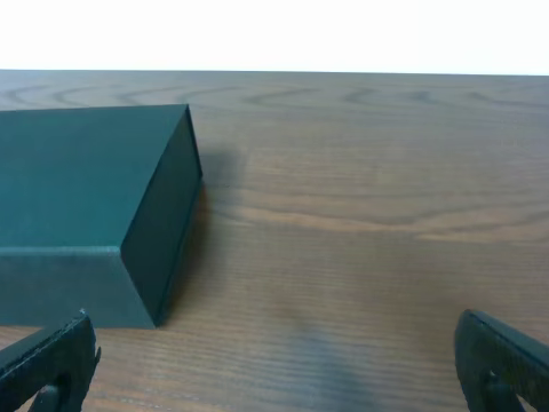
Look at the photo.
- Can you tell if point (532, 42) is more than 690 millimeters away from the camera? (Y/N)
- N
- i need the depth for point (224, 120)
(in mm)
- I'd estimate 471 millimeters.
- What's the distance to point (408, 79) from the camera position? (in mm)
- Close to 537 millimeters.
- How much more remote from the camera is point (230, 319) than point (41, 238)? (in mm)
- Estimated 53 millimeters.
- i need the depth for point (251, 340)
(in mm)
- Around 252 millimeters.
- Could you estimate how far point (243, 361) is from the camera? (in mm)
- About 241 millimeters.
